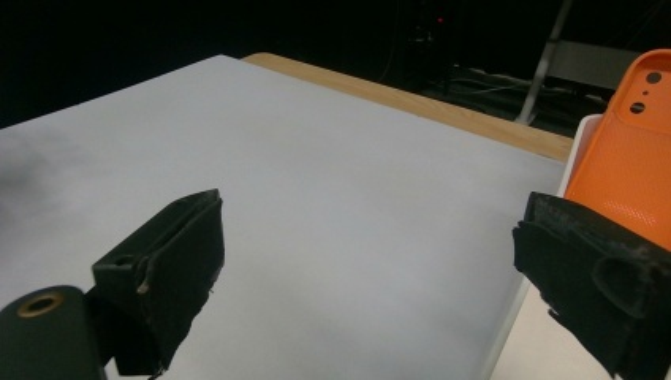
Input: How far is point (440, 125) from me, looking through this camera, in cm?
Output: Approximately 42.2 centimetres.
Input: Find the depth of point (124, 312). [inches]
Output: I'd estimate 2.4 inches.
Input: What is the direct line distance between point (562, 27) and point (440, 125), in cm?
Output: Estimated: 133.4 centimetres.
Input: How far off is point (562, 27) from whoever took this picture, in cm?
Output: Around 135.3 centimetres.
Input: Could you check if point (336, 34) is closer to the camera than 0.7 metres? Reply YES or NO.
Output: NO
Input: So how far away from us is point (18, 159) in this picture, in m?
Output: Somewhere near 0.381 metres.
